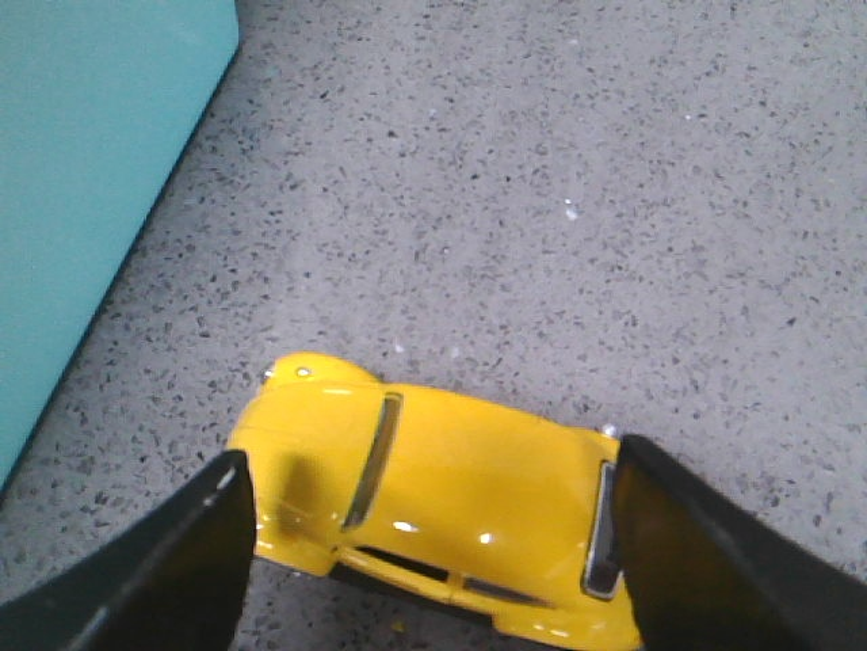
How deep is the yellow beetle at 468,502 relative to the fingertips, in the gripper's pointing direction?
0.9 cm
